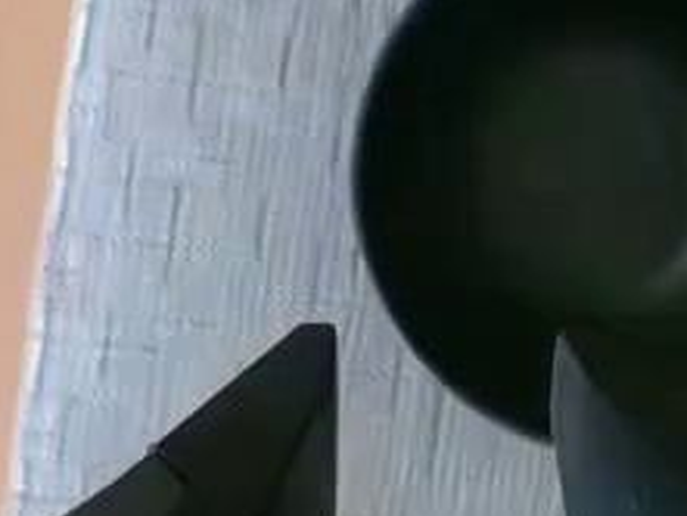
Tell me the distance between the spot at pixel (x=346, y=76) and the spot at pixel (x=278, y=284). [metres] ~0.074 meters
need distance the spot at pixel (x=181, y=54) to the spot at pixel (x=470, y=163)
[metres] ~0.103 meters
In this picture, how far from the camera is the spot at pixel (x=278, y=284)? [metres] ~0.344 meters
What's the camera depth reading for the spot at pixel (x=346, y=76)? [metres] ~0.338 meters
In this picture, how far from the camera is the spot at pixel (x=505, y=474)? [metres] ~0.351 meters
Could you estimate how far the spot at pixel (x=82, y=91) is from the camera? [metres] ~0.338 meters
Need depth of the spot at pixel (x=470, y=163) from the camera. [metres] ~0.327 meters
